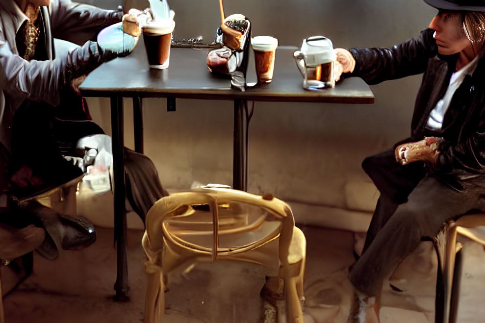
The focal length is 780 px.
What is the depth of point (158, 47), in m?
2.752
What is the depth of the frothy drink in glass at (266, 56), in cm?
263.9
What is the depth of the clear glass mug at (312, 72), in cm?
265.8
